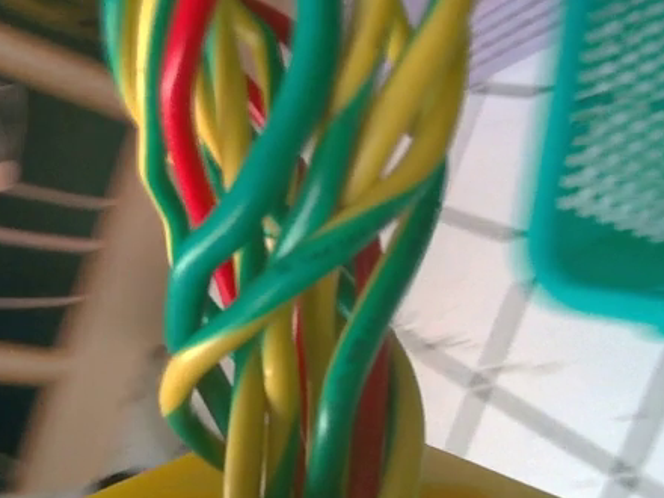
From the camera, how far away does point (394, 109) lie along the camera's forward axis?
60 millimetres

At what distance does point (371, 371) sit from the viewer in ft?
0.217

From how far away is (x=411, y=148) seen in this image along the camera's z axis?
2.46 inches

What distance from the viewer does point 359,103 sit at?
0.197 feet

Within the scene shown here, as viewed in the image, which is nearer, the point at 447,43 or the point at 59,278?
the point at 447,43

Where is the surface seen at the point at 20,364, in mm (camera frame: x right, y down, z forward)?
(-381, 141, 708)

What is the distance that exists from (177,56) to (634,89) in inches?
11.74

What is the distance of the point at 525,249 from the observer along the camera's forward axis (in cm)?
27.9

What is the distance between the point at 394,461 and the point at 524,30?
0.386 meters

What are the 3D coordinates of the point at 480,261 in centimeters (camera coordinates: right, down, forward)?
(10.4, 0.9, 42.6)

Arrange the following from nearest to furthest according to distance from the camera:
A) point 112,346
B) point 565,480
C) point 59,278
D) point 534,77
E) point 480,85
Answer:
point 565,480, point 534,77, point 480,85, point 59,278, point 112,346

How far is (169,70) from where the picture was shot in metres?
0.065

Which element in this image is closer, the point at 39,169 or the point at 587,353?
the point at 587,353

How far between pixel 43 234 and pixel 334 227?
0.706 m

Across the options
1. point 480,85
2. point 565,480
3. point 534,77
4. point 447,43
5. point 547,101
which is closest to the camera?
point 447,43

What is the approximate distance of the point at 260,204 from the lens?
6.0 centimetres

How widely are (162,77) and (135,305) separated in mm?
750

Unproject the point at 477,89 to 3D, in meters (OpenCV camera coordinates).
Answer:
(0.112, -0.123, 0.462)

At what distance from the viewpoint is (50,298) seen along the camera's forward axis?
27.77 inches

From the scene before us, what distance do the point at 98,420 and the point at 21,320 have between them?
18.3 cm

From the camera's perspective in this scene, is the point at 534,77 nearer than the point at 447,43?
No

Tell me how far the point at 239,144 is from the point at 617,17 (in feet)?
0.958

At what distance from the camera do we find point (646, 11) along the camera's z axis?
0.305m
